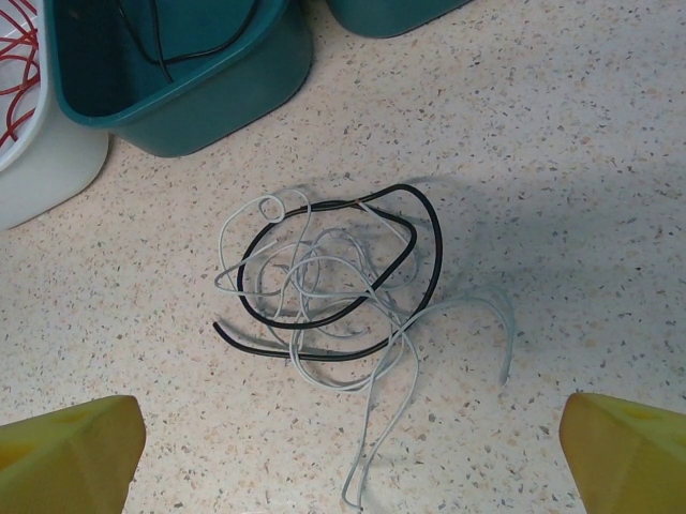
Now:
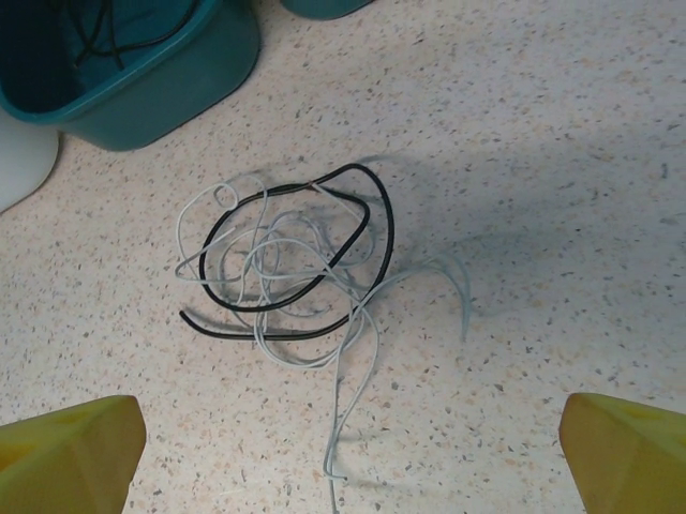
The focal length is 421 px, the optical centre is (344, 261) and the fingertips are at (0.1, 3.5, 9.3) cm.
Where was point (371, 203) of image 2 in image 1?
[417, 225]
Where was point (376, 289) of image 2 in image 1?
[419, 315]
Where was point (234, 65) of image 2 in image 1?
[285, 79]
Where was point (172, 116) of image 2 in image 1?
[220, 125]
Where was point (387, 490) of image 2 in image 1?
out of view
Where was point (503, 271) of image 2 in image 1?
[554, 306]
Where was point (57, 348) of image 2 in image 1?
[90, 348]
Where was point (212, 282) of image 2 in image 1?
[249, 294]
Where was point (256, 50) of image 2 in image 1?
[308, 65]
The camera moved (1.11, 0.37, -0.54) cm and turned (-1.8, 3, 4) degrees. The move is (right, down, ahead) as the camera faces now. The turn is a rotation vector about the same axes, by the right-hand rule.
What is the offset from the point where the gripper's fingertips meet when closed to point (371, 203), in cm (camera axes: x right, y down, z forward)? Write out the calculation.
In image 1: (417, 225)
Lens distortion: small
With the camera's turn undone = (417, 225) rotated by (1.8, -3, -4) degrees = (392, 208)
Shift in x = 392 - 371 = 21 px
Pixels from centre = 392 - 344 = 48 px
Depth = (focal length * move right - pixels from centre * move ahead) / shift = (421 * 1.11 - 48 * (-0.54)) / 21 = (467.31 - (-25.92)) / 21 = 493.23 / 21 = 23.5 cm
Right of the camera = (x - centre x) * depth / focal length = (371 - 344) * 23.5 / 421 = 1.5 cm
Down from the camera = (y - centre y) * depth / focal length = (203 - 261) * 23.5 / 421 = -3.2 cm
From the fingertips = (right, down, depth) - fingertips = (1.5, -3.2, 23.5) - (0.1, 3.5, 9.3) = (1.4, -6.7, 14.2) cm
Between the fingers? no
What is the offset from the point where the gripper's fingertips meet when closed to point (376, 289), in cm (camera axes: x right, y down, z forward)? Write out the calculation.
In image 1: (419, 315)
Lens distortion: small
With the camera's turn undone = (419, 315) rotated by (1.8, -3, -4) degrees = (399, 297)
Shift in x = 399 - 376 = 23 px
Pixels from centre = 399 - 344 = 55 px
Depth = (focal length * move right - pixels from centre * move ahead) / shift = (421 * 1.11 - 55 * (-0.54)) / 23 = (467.31 - (-29.7)) / 23 = 497.01 / 23 = 21.6 cm
Right of the camera = (x - centre x) * depth / focal length = (376 - 344) * 21.6 / 421 = 1.6 cm
Down from the camera = (y - centre y) * depth / focal length = (289 - 261) * 21.6 / 421 = 1.4 cm
From the fingertips = (right, down, depth) - fingertips = (1.6, 1.4, 21.6) - (0.1, 3.5, 9.3) = (1.5, -2.1, 12.3) cm
Between the fingers? no
